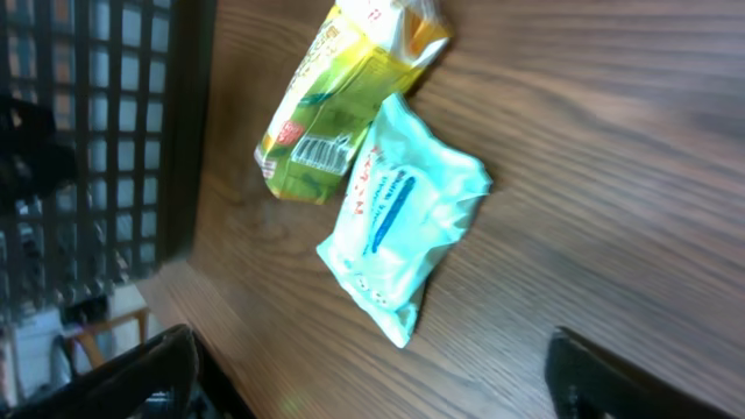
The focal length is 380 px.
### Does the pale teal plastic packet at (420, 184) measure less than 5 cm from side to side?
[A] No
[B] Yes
[A]

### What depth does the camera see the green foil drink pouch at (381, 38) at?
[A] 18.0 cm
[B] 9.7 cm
[A]

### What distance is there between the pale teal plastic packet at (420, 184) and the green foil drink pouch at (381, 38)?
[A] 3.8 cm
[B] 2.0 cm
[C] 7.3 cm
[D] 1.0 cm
[C]

